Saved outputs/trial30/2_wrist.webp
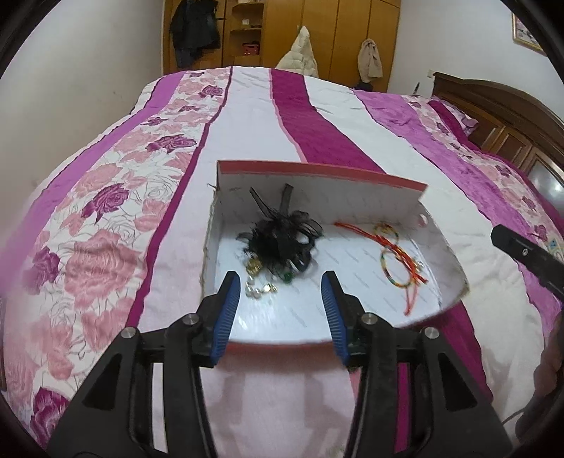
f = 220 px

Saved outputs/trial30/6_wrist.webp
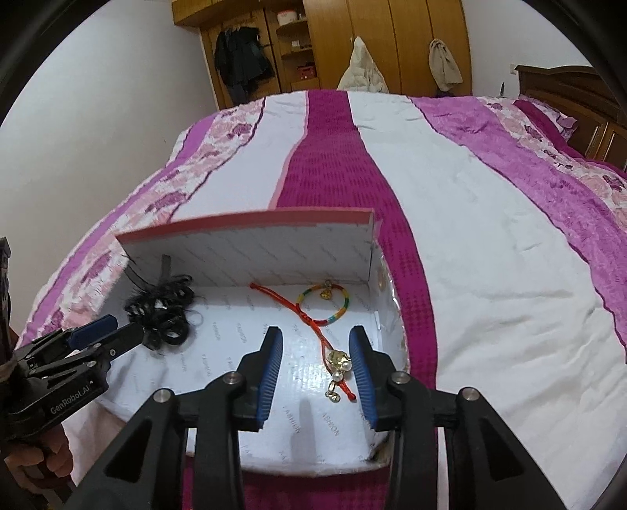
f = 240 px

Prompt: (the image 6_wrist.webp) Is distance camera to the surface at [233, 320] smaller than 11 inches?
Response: yes

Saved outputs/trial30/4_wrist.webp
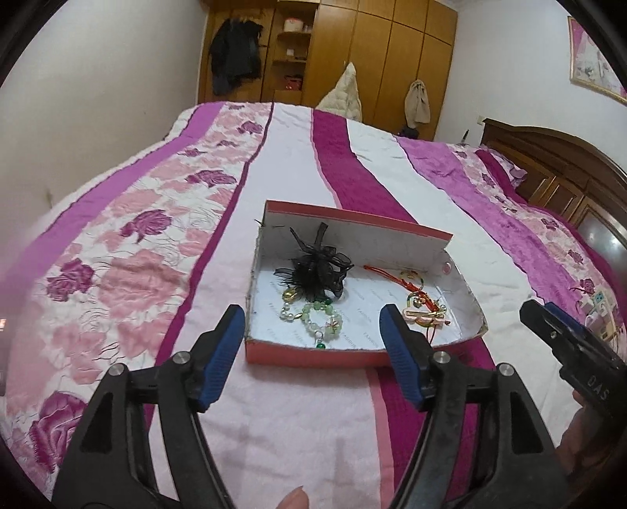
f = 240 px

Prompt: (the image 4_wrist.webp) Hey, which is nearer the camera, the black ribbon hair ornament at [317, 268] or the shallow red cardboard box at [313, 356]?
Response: The shallow red cardboard box is in front.

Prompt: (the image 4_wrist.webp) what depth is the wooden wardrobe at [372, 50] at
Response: Approximately 70.0 inches.

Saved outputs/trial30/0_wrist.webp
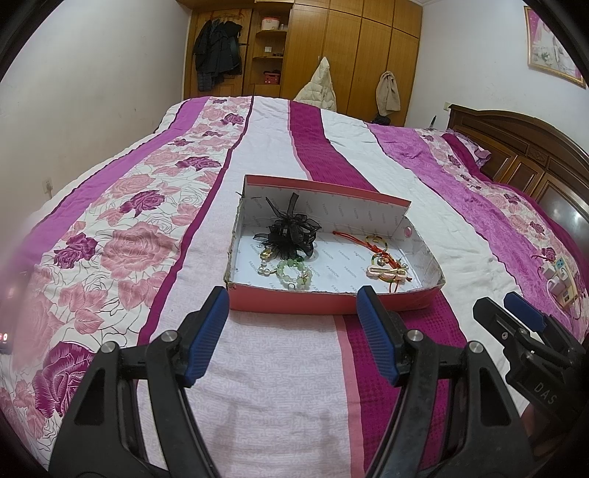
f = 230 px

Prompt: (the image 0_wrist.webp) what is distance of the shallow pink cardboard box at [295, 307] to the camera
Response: About 8.8 inches.

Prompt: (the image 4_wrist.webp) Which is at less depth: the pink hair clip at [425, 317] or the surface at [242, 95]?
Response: The pink hair clip at [425, 317], it seems.

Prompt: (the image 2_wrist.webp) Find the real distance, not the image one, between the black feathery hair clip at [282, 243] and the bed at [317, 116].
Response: Looks like 26.5 inches.

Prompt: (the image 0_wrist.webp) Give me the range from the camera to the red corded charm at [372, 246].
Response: It's 13.7 inches away.

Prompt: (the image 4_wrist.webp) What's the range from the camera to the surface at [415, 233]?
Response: I'd say 12.1 inches.

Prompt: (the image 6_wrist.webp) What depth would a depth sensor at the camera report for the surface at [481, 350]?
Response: About 5.7 inches from the camera.

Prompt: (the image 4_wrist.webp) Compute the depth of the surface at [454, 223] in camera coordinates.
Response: 21.3 inches or so.

